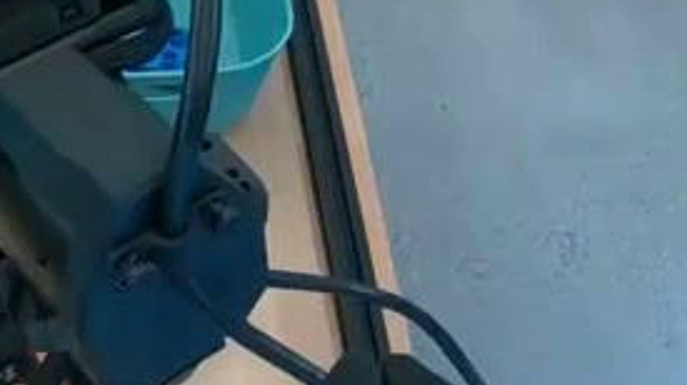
What's the distance from my viewpoint to the point at <440, 76>? Answer in m. Reply in plain English.
Approximately 1.58 m.
What's the distance from my viewpoint to the point at <336, 351>? Answer in m. Reply in plain English.
Approximately 0.43 m.
What's the distance from my viewpoint to the point at <608, 351>? Answer in m. Reply in plain English.
Approximately 1.36 m.
